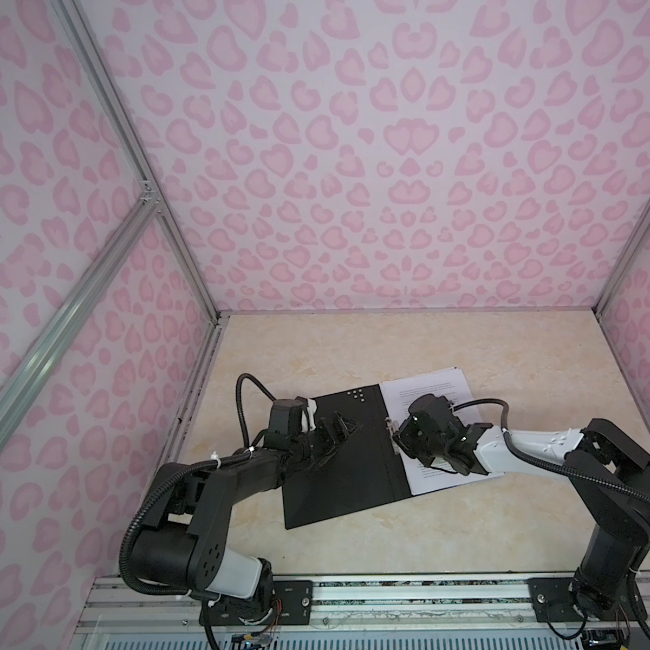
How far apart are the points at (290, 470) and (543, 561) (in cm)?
53.0
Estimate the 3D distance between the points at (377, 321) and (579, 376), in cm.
57.7
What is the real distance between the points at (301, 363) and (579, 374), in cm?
75.4
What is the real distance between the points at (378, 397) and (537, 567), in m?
0.501
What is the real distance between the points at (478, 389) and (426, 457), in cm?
29.1
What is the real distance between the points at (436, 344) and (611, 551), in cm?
69.0
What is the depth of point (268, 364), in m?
1.116
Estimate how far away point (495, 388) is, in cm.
106.8
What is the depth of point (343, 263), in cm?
114.2
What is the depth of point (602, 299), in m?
1.223
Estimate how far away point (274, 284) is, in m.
1.190
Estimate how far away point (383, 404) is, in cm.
102.4
